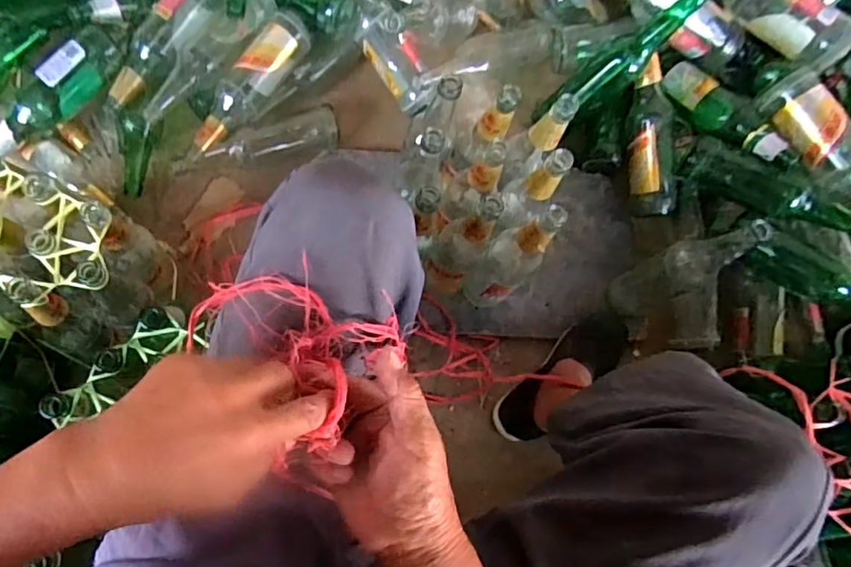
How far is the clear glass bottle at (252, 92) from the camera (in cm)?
83.2
